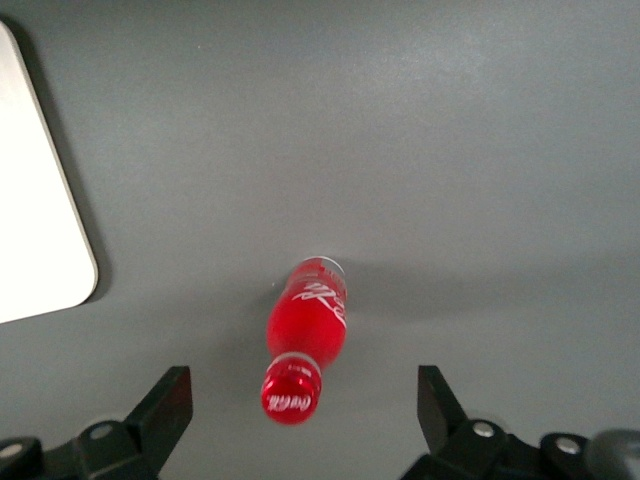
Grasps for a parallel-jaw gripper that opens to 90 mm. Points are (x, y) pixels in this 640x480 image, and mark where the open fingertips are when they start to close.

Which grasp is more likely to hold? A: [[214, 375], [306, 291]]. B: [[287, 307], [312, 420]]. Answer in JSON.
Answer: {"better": "B", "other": "slips"}

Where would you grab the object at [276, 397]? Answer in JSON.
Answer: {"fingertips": [[248, 320], [351, 394]]}

